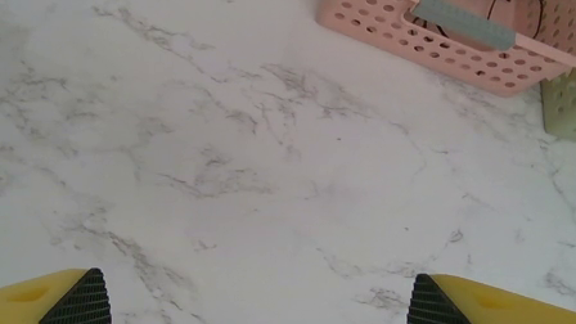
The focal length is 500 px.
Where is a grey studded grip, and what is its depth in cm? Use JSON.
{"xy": [432, 9], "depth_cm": 36.4}
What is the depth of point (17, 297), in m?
0.079
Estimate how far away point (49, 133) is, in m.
0.346
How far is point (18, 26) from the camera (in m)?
0.371
